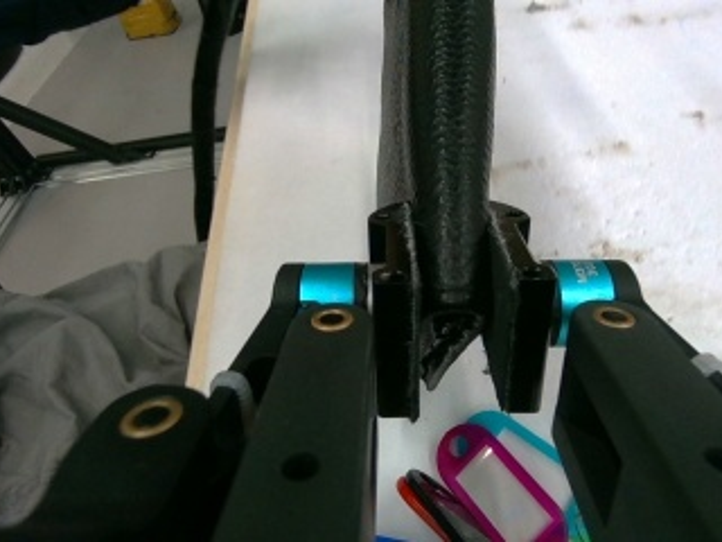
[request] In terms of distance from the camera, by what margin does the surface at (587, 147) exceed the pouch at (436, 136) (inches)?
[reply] ~5.4 inches
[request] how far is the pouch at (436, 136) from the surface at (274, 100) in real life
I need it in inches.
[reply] ~10.0 inches
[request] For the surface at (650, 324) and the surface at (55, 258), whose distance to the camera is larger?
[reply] The surface at (55, 258)
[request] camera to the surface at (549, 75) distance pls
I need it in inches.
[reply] ~11.7 inches
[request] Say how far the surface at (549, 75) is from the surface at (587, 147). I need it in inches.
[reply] ~3.0 inches
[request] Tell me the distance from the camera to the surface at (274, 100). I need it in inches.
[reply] ~13.3 inches
